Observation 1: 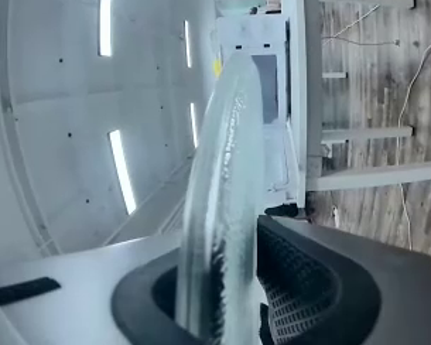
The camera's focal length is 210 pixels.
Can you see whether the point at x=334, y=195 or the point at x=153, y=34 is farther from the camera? point at x=153, y=34
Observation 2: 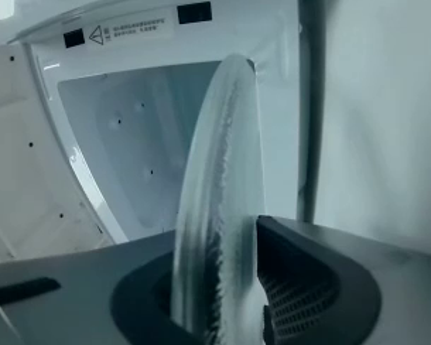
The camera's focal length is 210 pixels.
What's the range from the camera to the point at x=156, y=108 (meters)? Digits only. 0.38
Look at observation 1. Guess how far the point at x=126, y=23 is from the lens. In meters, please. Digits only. 3.48
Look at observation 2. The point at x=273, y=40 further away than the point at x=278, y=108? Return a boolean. false
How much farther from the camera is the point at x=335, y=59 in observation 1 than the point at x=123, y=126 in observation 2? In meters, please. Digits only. 1.61
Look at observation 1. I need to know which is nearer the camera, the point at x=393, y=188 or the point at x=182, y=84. point at x=393, y=188
